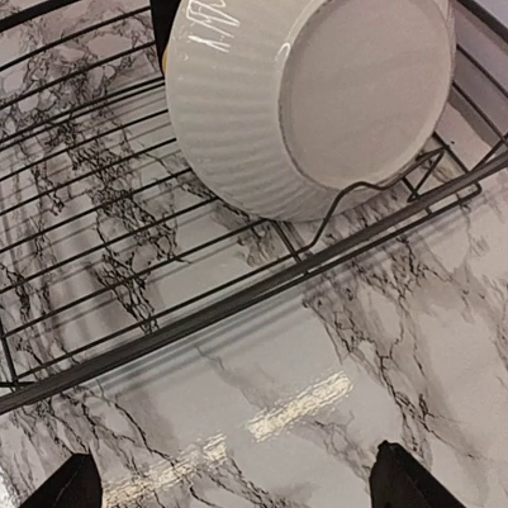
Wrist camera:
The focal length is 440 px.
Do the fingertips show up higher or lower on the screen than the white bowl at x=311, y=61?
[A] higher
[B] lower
B
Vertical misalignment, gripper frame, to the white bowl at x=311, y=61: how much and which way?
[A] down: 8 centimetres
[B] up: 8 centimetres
B
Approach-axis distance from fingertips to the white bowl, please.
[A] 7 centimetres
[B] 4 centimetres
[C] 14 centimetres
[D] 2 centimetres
C
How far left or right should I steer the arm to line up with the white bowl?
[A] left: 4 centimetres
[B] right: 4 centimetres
B
